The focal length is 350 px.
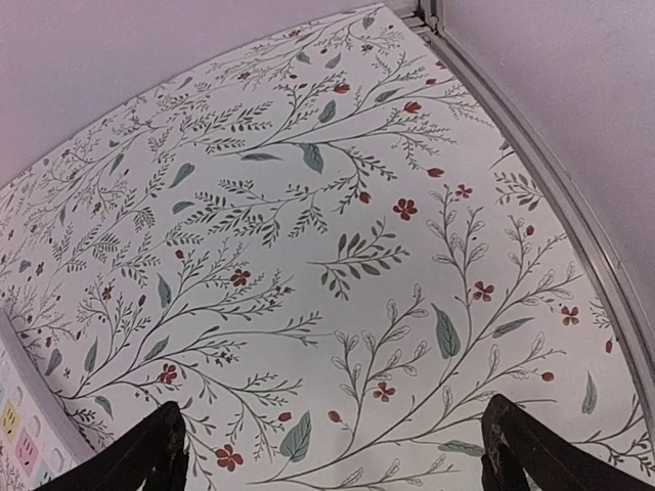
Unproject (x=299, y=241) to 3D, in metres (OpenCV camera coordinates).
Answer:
(-0.021, -0.001, 0.249)

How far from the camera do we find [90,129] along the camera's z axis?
40.9 centimetres

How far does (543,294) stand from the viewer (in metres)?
0.194

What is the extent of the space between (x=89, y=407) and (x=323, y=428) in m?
0.202

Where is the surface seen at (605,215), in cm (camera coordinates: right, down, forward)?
(22.3, -2.3, 22.0)

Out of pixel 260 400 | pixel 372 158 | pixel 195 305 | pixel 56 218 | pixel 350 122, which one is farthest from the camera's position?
pixel 56 218

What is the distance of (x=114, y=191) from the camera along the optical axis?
327 millimetres

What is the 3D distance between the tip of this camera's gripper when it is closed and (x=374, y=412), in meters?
0.108

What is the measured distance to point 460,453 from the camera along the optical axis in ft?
0.542

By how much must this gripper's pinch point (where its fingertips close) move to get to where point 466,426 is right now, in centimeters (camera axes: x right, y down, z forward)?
(7.8, 5.2, 7.8)

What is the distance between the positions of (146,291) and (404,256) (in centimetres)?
20.5

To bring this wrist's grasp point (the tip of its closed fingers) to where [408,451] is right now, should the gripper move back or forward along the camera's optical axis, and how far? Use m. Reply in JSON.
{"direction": "forward", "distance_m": 0.079}

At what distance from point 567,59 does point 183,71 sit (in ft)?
1.464

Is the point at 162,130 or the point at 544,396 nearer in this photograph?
the point at 544,396

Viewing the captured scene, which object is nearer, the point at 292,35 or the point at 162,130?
the point at 162,130

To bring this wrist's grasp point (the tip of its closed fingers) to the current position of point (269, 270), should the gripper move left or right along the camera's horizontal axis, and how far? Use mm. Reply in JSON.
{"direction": "left", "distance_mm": 43}

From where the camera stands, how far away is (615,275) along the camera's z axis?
202 millimetres

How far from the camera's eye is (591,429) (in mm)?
149

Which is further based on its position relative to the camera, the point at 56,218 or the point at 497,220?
the point at 56,218

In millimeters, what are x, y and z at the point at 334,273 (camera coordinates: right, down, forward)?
(4, 20, 232)

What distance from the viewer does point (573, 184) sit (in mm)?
251

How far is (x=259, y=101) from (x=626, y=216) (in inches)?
13.73

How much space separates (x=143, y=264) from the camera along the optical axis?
27.2 cm

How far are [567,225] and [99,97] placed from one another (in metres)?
0.568

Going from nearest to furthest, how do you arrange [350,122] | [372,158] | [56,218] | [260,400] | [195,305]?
[260,400] → [195,305] → [372,158] → [350,122] → [56,218]

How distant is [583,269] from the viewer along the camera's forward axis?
193 mm

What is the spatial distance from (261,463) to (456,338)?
0.472 ft
